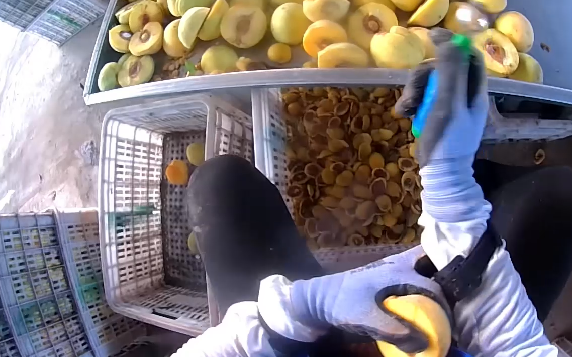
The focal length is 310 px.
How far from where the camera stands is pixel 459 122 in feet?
0.716

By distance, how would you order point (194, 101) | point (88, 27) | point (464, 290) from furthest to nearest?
point (88, 27), point (194, 101), point (464, 290)

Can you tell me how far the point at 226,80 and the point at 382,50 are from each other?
0.215 meters

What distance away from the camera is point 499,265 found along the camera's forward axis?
0.717ft

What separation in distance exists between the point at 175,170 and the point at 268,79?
0.626 metres

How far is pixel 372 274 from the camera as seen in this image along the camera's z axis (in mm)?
259

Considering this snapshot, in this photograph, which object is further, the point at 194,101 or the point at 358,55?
the point at 194,101

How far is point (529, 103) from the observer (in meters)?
0.554

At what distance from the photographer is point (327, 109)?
2.186 ft

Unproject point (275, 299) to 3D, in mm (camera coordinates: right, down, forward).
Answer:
(-12, 114, 276)

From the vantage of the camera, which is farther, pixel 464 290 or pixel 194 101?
pixel 194 101

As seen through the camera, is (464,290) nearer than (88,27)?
Yes

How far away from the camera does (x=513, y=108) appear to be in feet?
1.949

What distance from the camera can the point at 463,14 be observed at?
19.0 centimetres

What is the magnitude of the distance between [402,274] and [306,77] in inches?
10.01

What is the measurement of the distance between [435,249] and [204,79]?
37.6cm

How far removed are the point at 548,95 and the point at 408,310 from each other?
327mm

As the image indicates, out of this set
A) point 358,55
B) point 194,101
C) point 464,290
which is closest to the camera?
point 464,290

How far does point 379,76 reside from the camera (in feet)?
1.140

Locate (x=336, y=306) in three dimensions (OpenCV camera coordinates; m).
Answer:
(0.041, 0.111, 0.247)

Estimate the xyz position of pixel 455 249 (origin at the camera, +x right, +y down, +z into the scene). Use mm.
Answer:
(147, 63, 237)

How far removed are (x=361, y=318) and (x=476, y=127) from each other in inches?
7.45

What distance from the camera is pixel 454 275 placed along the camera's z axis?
22.6 cm
